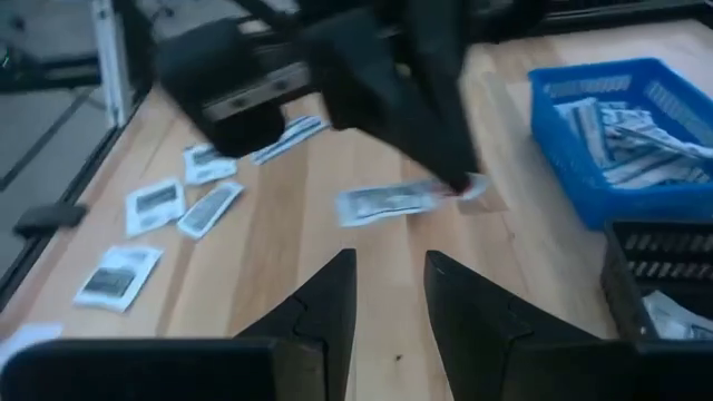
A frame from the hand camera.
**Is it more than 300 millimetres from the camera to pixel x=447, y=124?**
No.

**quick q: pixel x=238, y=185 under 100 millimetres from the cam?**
No.

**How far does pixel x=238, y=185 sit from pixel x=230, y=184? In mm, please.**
10 millimetres.

